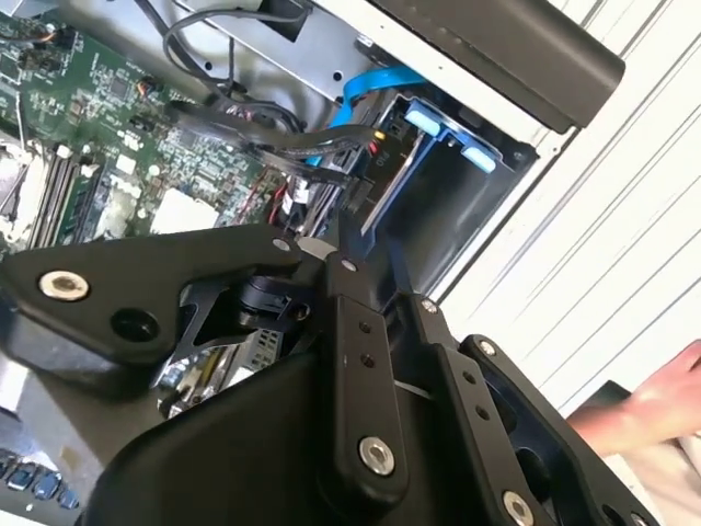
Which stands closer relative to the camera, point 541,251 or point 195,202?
point 195,202

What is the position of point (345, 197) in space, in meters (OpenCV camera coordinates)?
(-0.002, -0.032, 0.222)

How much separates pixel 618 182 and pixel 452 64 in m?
0.258

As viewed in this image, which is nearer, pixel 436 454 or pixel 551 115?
pixel 436 454

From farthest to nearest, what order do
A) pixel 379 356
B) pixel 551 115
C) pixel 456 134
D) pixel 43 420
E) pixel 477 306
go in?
1. pixel 477 306
2. pixel 456 134
3. pixel 551 115
4. pixel 379 356
5. pixel 43 420

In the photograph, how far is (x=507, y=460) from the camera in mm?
75

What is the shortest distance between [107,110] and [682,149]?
0.455m

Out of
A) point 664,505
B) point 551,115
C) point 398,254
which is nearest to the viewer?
point 398,254

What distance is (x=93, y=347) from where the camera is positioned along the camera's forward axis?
6.3 cm

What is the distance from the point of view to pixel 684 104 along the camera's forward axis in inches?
12.93

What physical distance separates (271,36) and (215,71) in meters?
0.113

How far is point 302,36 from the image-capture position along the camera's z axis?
0.236 meters

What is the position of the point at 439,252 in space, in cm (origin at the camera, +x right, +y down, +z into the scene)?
(5.1, -0.5, 24.6)

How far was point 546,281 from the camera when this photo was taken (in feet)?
1.314

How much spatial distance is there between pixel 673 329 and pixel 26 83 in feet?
1.990

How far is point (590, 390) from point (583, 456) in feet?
1.425

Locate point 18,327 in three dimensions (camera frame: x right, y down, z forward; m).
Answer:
(-0.049, 0.010, 0.063)

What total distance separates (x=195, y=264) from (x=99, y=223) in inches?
13.35

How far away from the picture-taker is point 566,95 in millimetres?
178

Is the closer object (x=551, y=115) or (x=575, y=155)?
(x=551, y=115)

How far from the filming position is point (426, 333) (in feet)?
0.360

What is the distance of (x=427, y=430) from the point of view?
85 mm

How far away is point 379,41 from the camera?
0.565 feet
